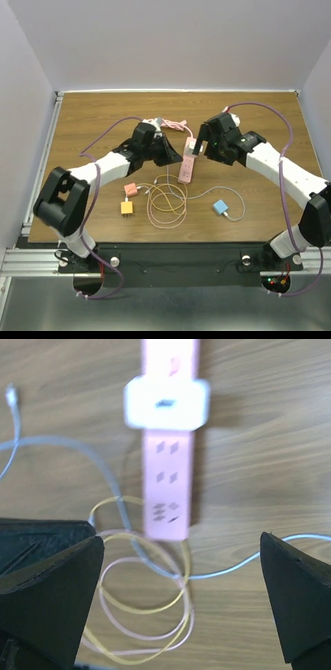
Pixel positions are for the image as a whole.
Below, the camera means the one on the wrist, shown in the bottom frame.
In which lateral direction, left or right, does the white boxy plug near (166, 404) sit relative to the gripper? left
How much farther forward along the approach axis is the white boxy plug near (166, 404) than the fingertips? ~93 mm
